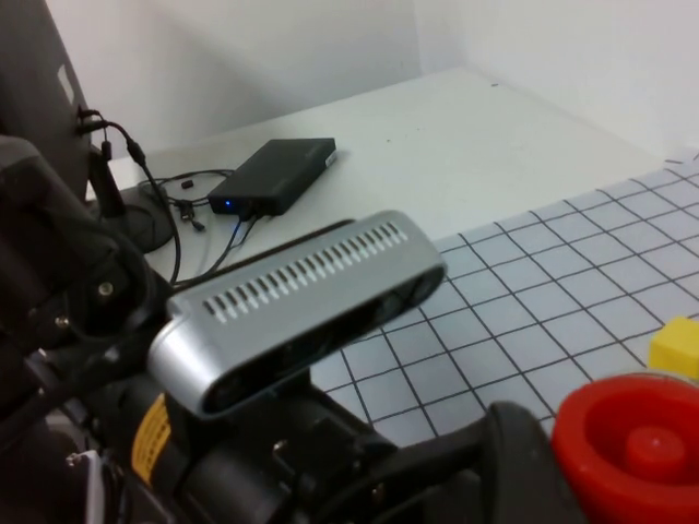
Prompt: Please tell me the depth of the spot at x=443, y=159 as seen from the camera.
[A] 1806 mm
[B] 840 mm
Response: [B] 840 mm

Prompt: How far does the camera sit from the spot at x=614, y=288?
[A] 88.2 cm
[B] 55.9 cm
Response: [B] 55.9 cm

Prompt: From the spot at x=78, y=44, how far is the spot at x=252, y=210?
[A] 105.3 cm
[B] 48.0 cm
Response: [B] 48.0 cm

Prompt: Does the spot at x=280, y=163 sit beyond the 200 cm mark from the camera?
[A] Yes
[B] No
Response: [B] No

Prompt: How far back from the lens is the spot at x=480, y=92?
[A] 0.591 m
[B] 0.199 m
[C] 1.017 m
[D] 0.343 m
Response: [C] 1.017 m

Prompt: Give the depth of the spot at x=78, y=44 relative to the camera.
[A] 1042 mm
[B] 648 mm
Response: [A] 1042 mm

